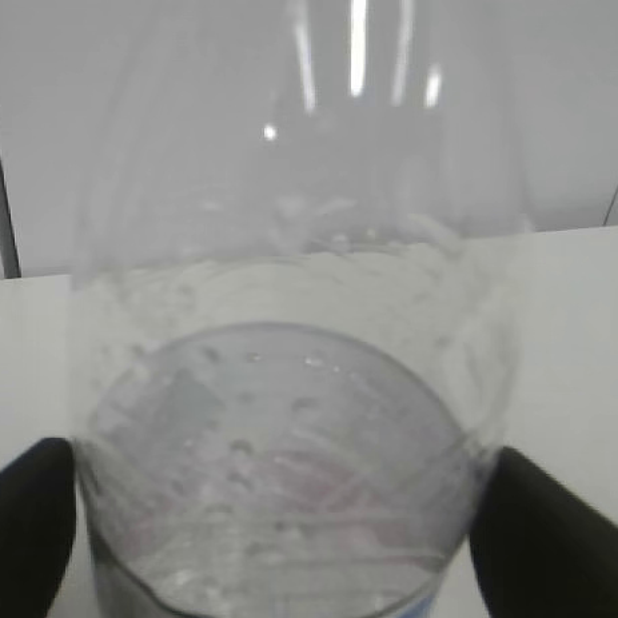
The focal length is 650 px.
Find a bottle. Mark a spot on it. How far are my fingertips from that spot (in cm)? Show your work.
Where the fingertips would meet: at (283, 491), depth ≈ 12.0 cm
Bottle: at (302, 219), depth ≈ 38.6 cm
Forward = object depth − fingertip depth = 38.6 − 12.0 = 26.6 cm
Right of the fingertips ≈ 1.7 cm
Down from the fingertips ≈ -8.2 cm
Total distance = √(forward² + right² + down²) = √(26.6² + 1.7² + (-8.2)²) = 27.9 cm
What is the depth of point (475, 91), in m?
0.380
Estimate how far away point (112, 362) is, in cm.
30.5
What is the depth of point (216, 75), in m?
0.332
